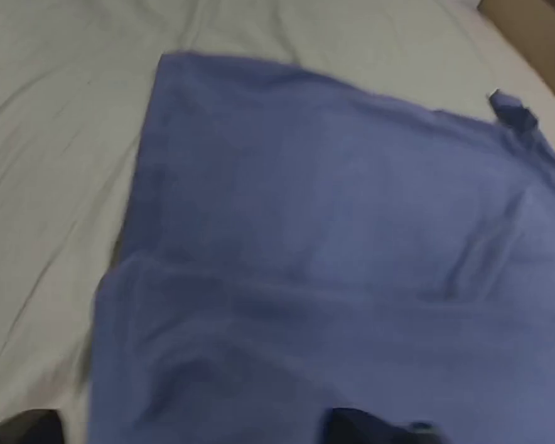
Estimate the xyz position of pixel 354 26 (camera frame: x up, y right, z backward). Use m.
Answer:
(0.280, 0.122, -0.471)

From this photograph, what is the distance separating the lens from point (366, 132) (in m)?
0.323

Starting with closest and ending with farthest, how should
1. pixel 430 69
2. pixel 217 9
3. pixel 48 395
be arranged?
1. pixel 48 395
2. pixel 217 9
3. pixel 430 69

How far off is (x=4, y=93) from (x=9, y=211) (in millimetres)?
141

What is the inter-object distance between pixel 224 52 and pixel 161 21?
0.093m

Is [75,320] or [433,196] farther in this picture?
[433,196]

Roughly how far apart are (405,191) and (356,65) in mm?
184

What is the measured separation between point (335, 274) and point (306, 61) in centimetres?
25.6

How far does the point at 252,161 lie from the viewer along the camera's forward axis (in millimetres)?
258

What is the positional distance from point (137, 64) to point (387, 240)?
0.265 metres

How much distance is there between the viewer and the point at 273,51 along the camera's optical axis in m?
0.363

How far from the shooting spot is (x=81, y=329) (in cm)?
16.5

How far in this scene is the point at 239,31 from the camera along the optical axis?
37.4 cm

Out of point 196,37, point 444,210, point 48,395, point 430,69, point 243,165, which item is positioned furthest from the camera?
point 430,69

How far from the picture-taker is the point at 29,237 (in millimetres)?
182

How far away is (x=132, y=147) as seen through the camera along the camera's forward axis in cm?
24.2

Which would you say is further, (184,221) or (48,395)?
(184,221)

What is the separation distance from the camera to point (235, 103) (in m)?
0.295

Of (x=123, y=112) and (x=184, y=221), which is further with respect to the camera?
(x=123, y=112)

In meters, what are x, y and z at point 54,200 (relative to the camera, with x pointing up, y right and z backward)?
(0.017, -0.143, -0.201)

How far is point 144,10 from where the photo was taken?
14.24 inches

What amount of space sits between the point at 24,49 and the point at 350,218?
35.7 cm

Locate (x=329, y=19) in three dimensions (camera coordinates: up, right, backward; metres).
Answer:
(0.284, 0.086, -0.461)
